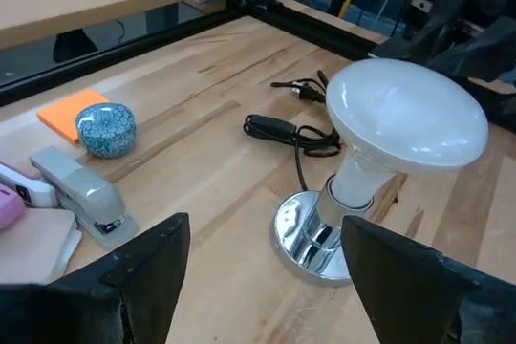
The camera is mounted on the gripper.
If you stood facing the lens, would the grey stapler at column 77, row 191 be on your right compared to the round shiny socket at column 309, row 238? yes
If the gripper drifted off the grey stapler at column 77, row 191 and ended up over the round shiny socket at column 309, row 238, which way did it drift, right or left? right
